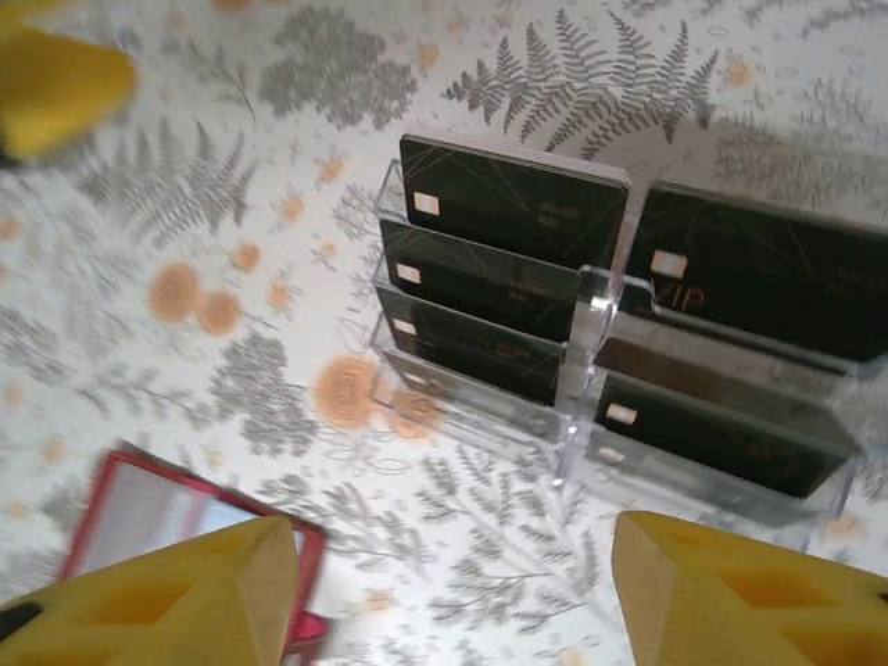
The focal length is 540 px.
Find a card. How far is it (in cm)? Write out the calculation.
Position in the image: (547, 207)
Edge pixels: (404, 176), (620, 224)
Apparent size = √((620 − 404)² + (224 − 176)²) = 221 px
Actual size ≈ 8.5 cm
Depth = focal length × actual size ÷ apparent size = 540 × 8.5 ÷ 221 = 20.8 cm
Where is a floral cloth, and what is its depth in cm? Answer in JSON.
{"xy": [189, 305], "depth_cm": 35.1}
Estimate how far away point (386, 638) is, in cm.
27.3
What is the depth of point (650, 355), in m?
0.214
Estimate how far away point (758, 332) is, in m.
0.190
